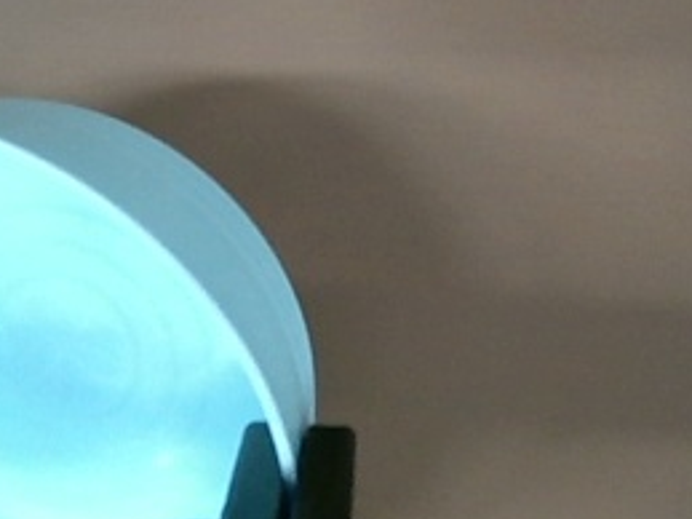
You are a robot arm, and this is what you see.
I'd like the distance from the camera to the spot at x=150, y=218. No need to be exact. 0.14m
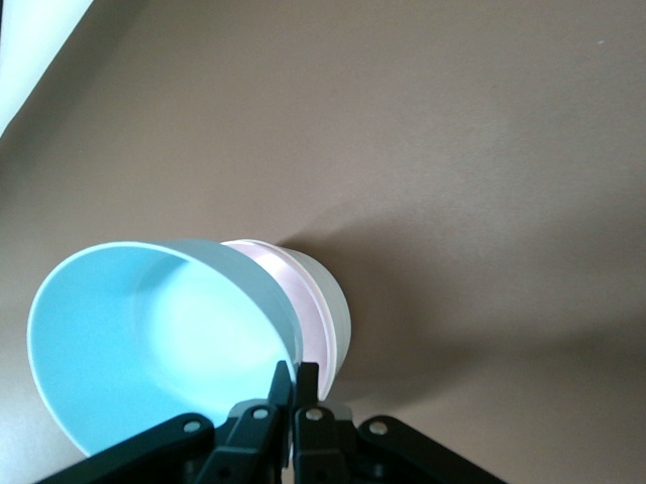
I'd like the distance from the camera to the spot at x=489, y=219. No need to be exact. 0.22m
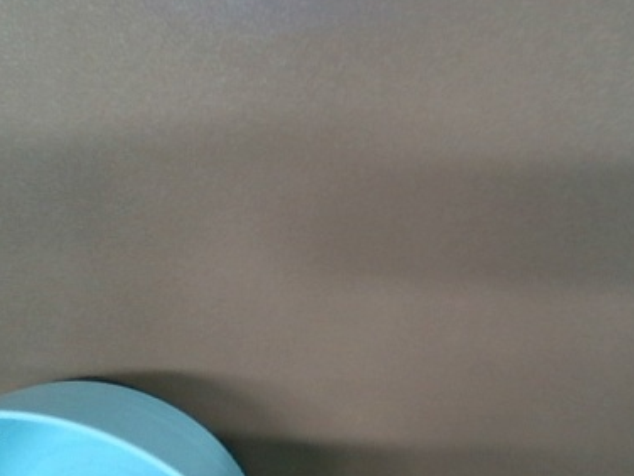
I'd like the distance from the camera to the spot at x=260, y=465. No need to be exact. 0.18m
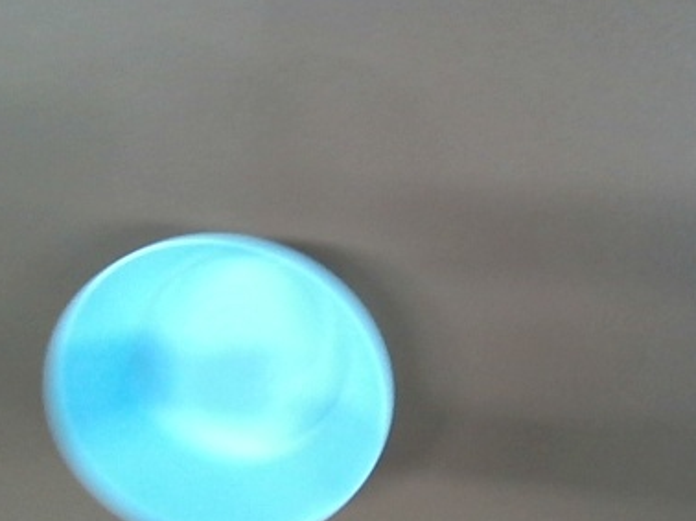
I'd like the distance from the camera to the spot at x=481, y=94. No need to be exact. 0.27m
